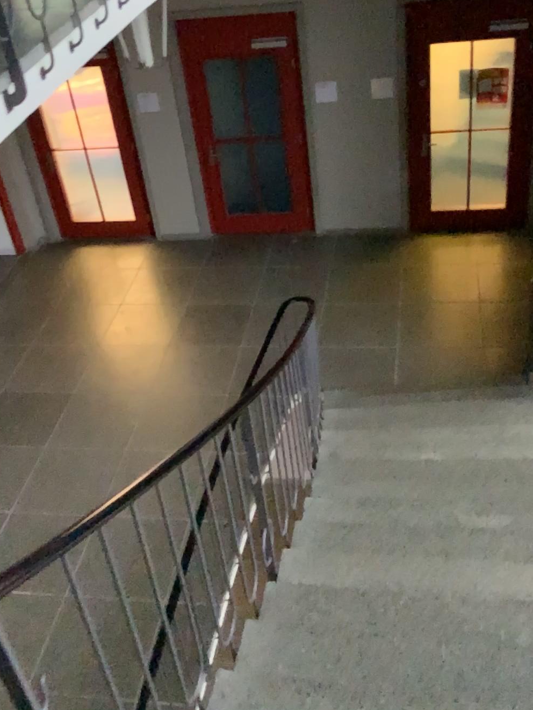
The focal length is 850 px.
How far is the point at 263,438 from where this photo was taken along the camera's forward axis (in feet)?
11.8

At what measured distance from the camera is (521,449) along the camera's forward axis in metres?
4.94

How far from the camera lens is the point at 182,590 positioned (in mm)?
2397

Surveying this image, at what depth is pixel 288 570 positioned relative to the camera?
341 centimetres

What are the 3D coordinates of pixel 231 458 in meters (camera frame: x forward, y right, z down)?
(2.92, -0.12, 0.35)

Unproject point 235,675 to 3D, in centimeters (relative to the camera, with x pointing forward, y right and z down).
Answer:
(270, -10, 99)

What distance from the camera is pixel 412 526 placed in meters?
3.89

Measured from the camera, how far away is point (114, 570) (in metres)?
1.93

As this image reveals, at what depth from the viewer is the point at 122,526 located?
1.99 m

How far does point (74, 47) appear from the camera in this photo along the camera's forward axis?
3370mm

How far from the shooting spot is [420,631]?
9.71 feet

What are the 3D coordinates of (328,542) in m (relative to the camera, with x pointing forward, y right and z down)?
(3.72, 0.27, 0.80)

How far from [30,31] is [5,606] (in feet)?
7.43
